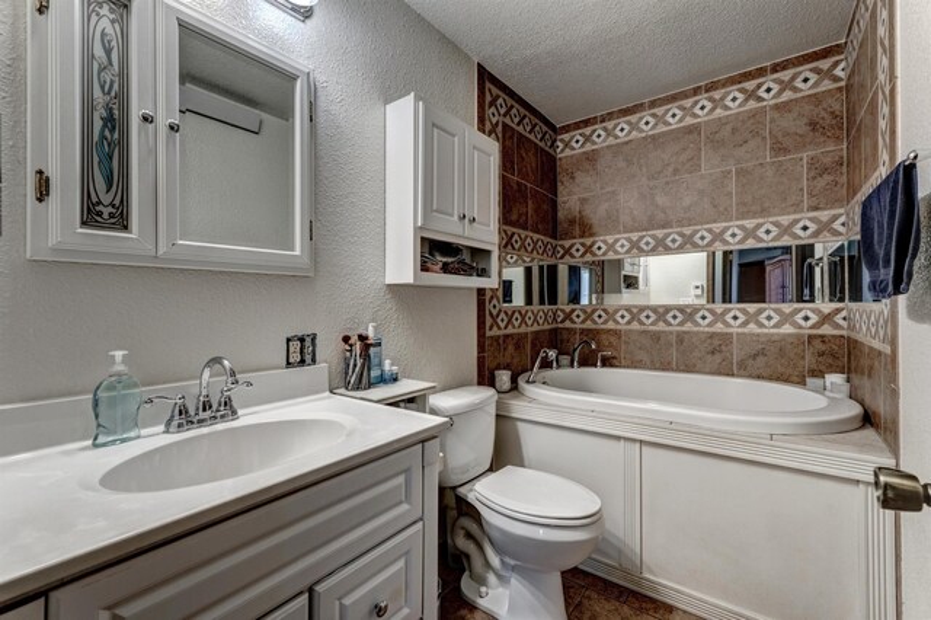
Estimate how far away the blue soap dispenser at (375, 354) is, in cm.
159.5
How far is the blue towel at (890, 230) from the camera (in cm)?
86.1
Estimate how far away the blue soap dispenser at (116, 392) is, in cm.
96.5
